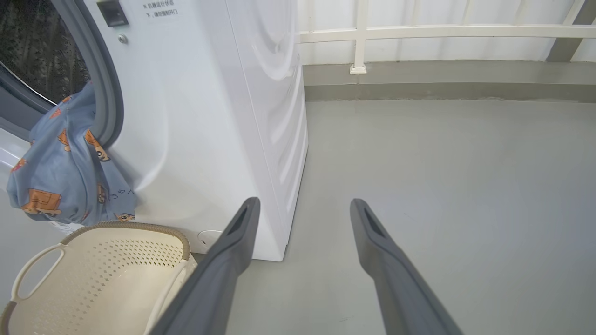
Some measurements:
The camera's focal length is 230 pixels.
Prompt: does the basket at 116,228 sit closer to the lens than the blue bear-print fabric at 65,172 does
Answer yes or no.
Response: no

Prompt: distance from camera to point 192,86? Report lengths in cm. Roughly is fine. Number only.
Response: 21

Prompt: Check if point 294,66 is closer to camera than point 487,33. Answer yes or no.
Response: yes

